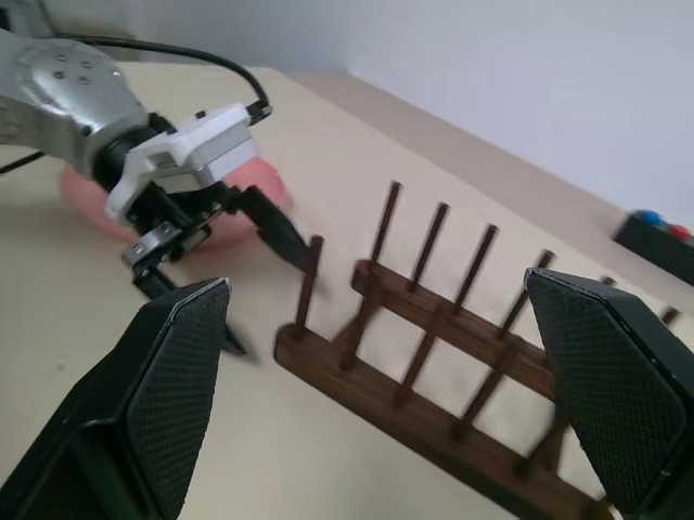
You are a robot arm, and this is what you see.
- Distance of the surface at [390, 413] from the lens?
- 24.4 centimeters
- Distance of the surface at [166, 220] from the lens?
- 23.8 centimeters
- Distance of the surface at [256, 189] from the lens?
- 29.2 centimeters
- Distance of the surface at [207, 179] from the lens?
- 20.7 centimeters
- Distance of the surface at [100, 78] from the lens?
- 23.5 centimeters
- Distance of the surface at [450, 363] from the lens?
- 29.9 centimeters
